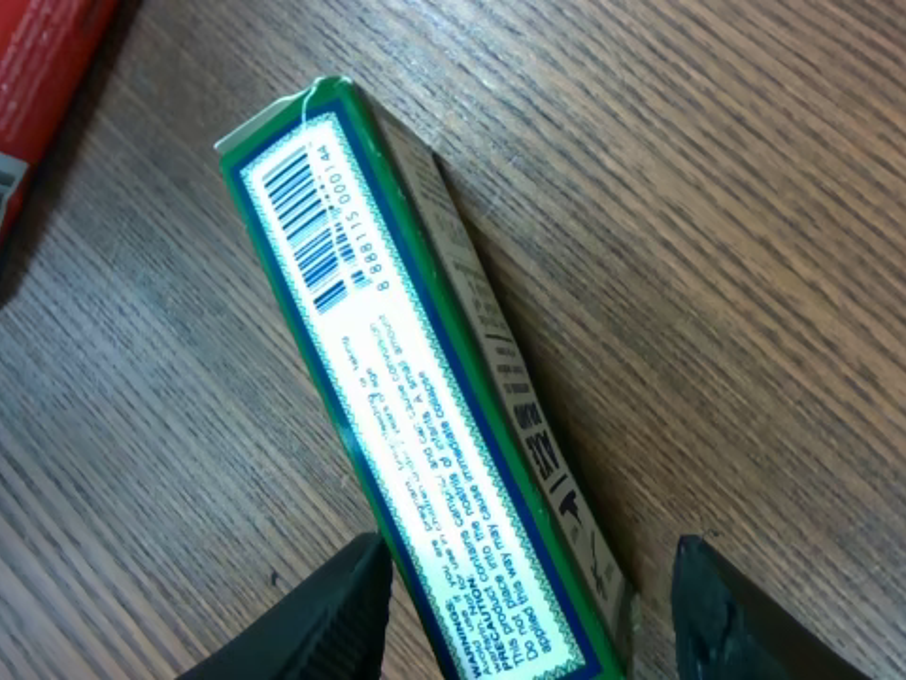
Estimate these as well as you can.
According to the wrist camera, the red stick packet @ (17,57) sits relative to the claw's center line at 0.072 m up.
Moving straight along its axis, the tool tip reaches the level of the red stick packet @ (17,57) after 0.071 m.
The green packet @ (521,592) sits 0.083 m from the camera.
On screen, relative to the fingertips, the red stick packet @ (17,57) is higher.
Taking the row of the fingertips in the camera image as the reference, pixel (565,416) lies above it.
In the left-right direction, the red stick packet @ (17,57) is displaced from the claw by 0.111 m left.
